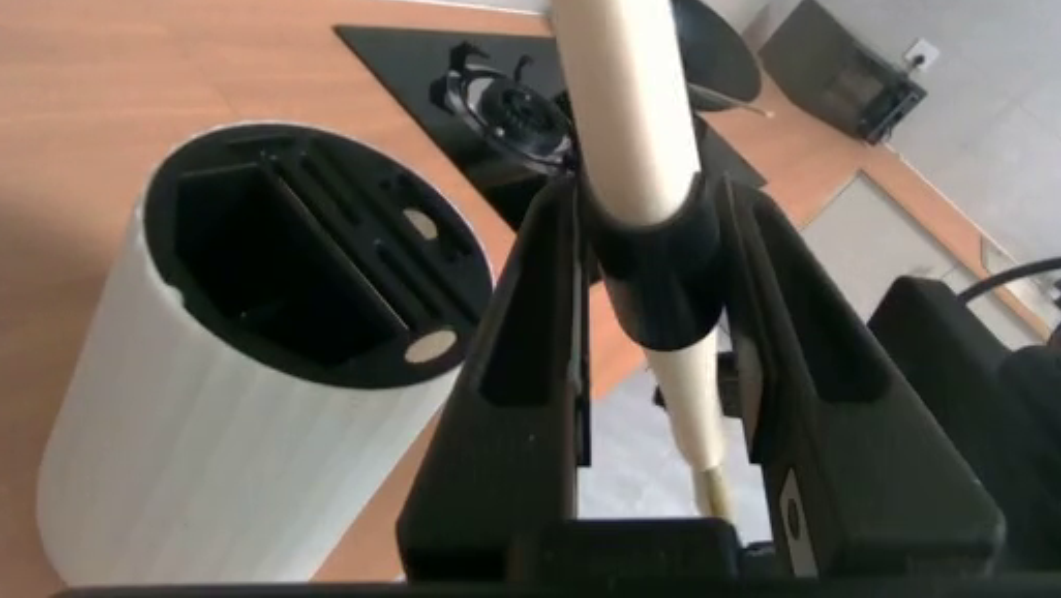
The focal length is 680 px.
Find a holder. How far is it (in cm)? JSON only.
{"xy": [234, 369], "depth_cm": 22.6}
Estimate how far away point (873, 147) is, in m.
2.10
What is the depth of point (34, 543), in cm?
30.6
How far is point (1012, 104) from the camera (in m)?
1.96
